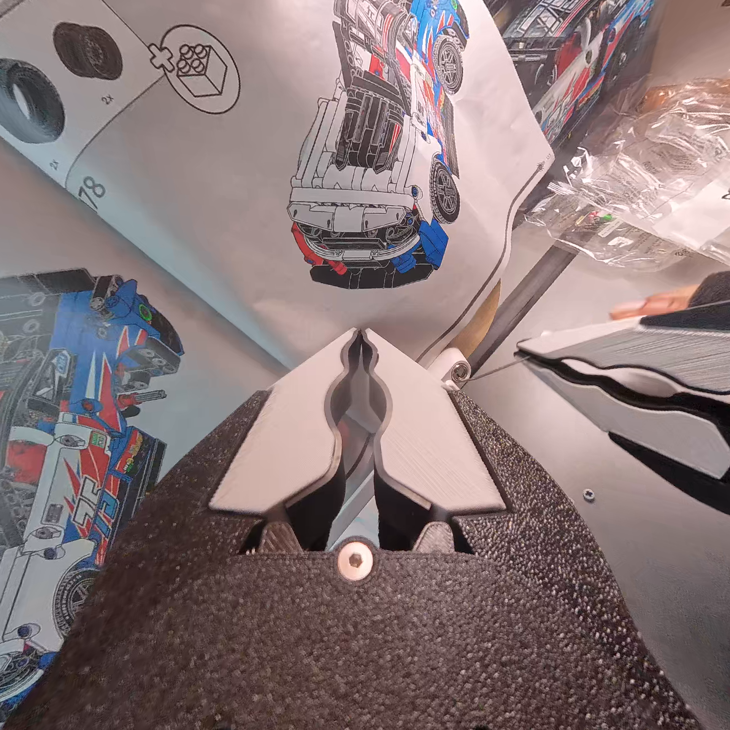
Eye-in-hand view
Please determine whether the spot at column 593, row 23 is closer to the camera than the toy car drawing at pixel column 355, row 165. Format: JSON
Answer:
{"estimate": false}
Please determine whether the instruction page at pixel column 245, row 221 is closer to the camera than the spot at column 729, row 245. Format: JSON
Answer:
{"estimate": true}
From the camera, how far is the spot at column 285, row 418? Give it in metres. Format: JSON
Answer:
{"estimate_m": 0.086}
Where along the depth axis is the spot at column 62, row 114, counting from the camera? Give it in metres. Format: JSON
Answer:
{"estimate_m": 0.089}
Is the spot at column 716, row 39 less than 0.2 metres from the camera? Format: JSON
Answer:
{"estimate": false}
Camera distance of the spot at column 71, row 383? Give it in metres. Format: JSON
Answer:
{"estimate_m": 0.111}
